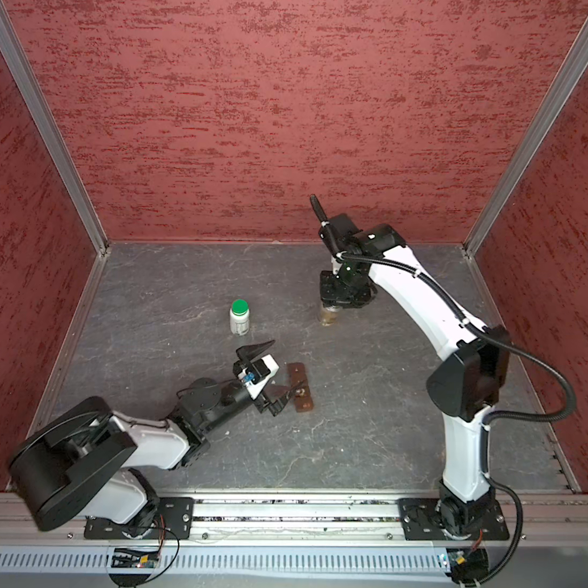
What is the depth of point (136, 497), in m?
0.62
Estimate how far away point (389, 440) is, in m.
0.86
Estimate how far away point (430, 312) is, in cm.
55.0
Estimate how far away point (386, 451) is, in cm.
84.6
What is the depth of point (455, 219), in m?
1.20
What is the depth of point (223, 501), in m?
0.80
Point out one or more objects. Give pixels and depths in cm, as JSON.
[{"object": "white pill bottle green cap", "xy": [239, 311], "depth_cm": 95.7}, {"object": "white slotted cable duct", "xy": [59, 560], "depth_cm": 72.3}]
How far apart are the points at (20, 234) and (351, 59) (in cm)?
82.7
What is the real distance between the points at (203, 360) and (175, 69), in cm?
68.4
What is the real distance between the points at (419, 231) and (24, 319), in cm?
112.5
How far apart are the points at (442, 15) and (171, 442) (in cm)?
93.6
